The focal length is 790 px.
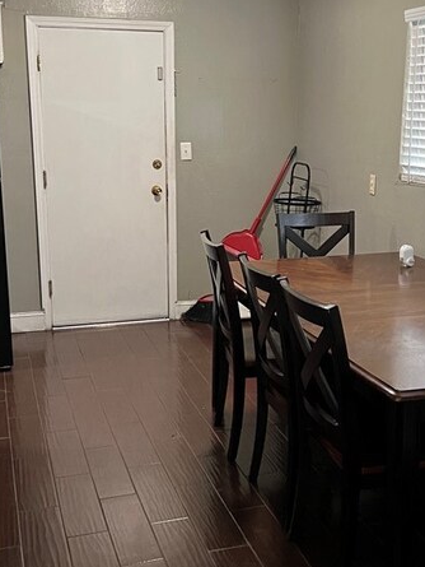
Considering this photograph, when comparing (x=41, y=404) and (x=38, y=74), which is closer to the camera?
(x=41, y=404)

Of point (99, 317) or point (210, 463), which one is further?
point (99, 317)

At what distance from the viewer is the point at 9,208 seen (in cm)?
517

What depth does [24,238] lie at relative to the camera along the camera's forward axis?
524 cm

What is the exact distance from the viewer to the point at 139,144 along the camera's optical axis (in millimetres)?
5332

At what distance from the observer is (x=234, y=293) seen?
10.6ft

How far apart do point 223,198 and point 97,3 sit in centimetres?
152

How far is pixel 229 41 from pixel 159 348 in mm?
2146

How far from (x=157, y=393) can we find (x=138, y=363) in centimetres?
52

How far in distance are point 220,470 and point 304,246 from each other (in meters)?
1.41

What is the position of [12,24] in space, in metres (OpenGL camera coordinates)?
(-1.23, 1.60, -4.96)

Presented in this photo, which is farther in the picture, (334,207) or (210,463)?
(334,207)

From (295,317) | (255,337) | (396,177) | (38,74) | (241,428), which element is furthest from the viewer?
(38,74)

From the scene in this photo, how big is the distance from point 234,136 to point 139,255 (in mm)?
1062

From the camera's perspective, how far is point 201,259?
5.60m

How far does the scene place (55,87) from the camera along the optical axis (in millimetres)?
5108

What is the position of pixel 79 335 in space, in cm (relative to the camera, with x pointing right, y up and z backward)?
(-87, -34, -526)

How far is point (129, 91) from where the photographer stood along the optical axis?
5.26 m

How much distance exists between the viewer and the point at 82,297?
17.8 feet

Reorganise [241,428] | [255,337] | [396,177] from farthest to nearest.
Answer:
[396,177] → [241,428] → [255,337]

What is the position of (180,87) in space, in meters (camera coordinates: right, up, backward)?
(-0.22, 1.32, -5.35)

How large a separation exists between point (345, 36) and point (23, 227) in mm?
2381

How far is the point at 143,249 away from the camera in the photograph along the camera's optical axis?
5484mm
